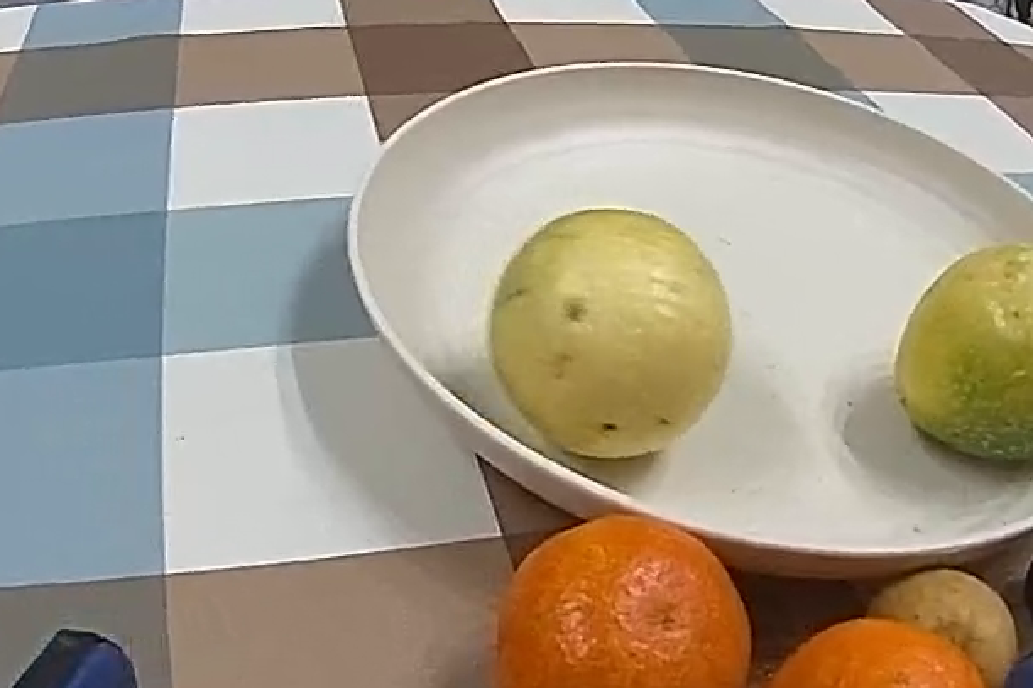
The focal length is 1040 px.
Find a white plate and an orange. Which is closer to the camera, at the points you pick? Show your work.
White plate: pixel (827, 208), depth: about 31.0 cm
Orange: pixel (619, 643), depth: about 14.5 cm
Compare the depths: 14.5 < 31.0
Closer: orange
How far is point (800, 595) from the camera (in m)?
0.20
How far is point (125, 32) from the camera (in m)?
0.37
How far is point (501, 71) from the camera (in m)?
0.37
